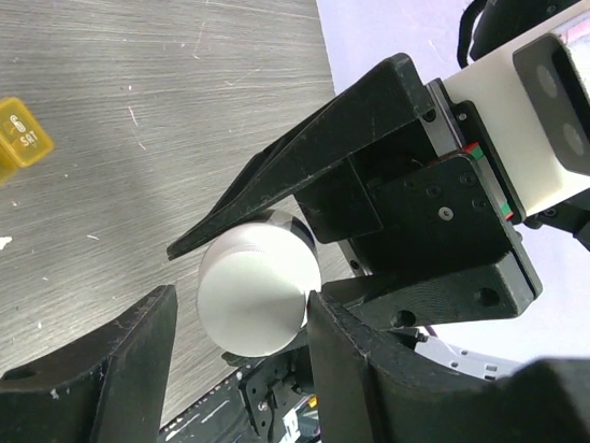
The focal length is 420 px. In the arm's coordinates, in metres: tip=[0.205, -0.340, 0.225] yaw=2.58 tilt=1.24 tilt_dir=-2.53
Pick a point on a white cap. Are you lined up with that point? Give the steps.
White cap: at (259, 271)
Going straight down, the gripper lands at: (240, 296)
Error right in the image ≈ -0.001 m
Error up in the image ≈ 0.009 m
Image right, in the arm's axes = (cos(yaw), sin(yaw)) = (cos(2.58), sin(2.58)) = (-0.846, 0.533)
Image up, in the arm's axes = (-sin(yaw), cos(yaw)) = (-0.533, -0.846)
Move = error right × image right + error up × image up = -0.001 × (-0.846, 0.533) + 0.009 × (-0.533, -0.846) = (-0.004, -0.008) m
Goal = tip + move = (0.205, -0.340) + (-0.004, -0.008) = (0.201, -0.348) m
Length of the move = √((-0.004)² + (-0.008)²) = 0.009 m
Lined up (within 0.02 m)? 0.009 < 0.02, so yes
